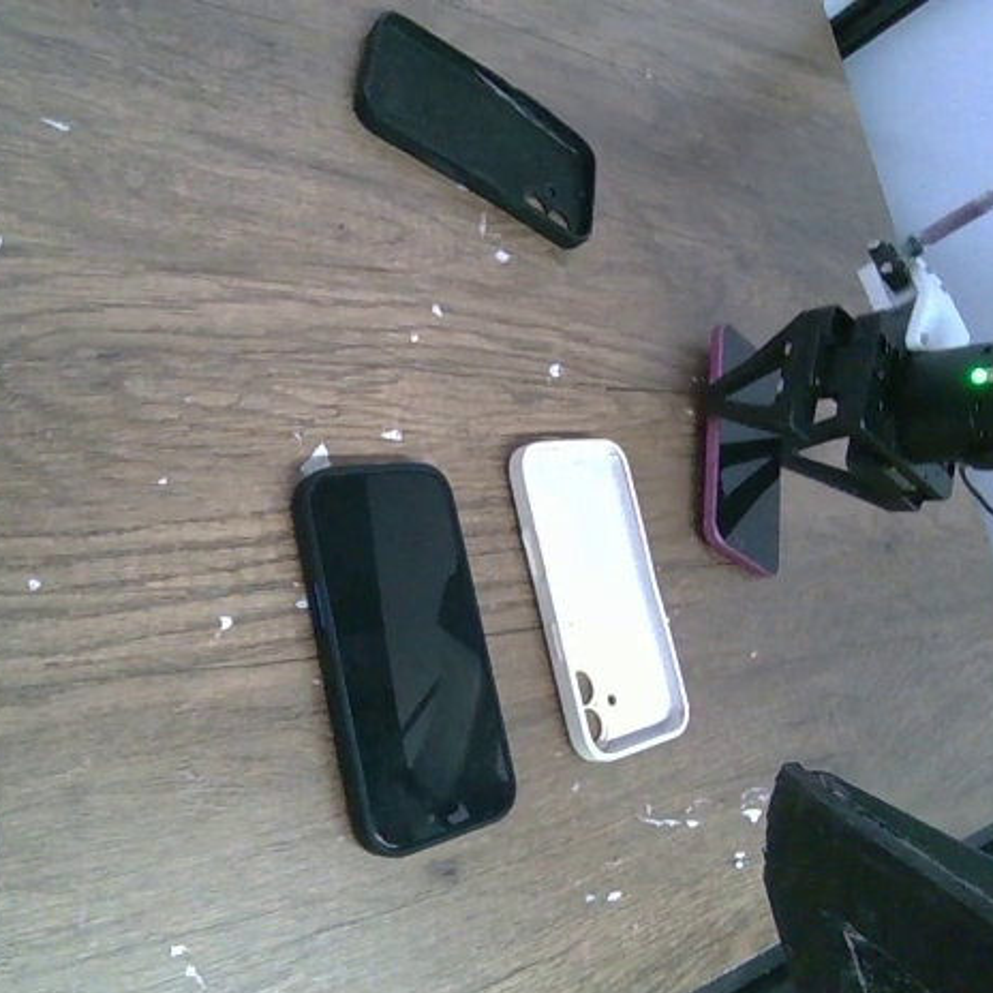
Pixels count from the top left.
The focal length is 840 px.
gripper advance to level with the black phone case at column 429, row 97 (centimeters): 41
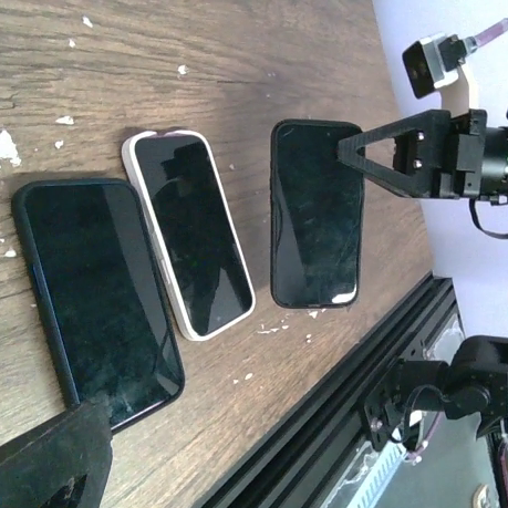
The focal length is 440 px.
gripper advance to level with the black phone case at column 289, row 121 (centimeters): 28
